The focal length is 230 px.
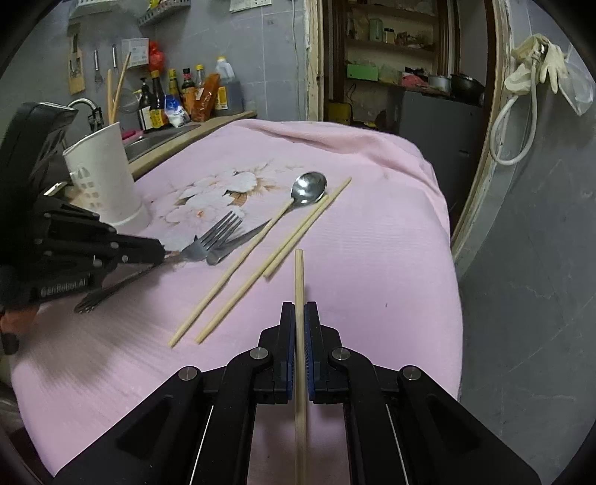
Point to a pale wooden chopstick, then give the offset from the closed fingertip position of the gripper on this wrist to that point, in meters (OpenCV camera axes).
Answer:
[299,275], offset (0.001, -0.020, 0.008)

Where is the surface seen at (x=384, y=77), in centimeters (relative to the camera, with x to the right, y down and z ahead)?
(75.8, -145.5, 143.3)

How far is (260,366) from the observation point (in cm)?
7.2

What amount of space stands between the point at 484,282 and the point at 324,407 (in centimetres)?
101.1

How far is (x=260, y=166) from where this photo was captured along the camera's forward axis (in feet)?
1.059

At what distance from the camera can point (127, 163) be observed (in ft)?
0.648

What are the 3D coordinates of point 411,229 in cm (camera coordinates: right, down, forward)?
(11.1, -1.8, 20.0)

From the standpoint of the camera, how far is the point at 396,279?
15.8cm

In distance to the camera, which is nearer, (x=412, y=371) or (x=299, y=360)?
(x=412, y=371)

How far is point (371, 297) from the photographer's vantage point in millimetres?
149

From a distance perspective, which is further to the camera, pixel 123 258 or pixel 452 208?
pixel 452 208

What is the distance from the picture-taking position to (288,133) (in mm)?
397

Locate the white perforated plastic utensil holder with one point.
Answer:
[102,171]

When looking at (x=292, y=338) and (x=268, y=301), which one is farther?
(x=268, y=301)

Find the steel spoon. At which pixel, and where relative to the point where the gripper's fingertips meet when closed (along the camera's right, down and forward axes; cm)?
[307,188], offset (1.1, -10.3, 11.7)

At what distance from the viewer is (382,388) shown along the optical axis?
62mm

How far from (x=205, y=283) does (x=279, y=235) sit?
0.257 feet

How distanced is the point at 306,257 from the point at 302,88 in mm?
780

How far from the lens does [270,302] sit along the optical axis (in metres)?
0.154

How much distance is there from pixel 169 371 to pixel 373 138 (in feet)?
1.256
